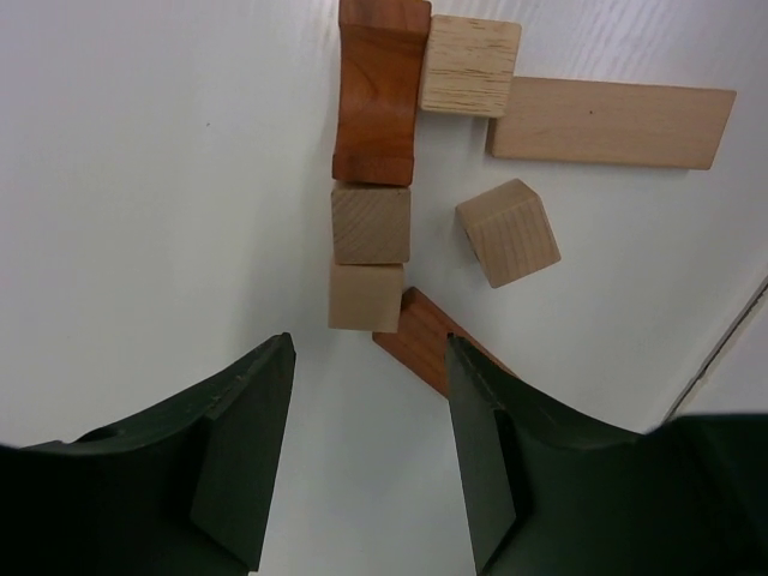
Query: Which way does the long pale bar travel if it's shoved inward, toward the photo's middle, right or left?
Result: Left
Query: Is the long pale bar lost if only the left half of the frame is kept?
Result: Yes
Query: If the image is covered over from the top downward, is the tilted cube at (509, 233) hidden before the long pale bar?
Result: No
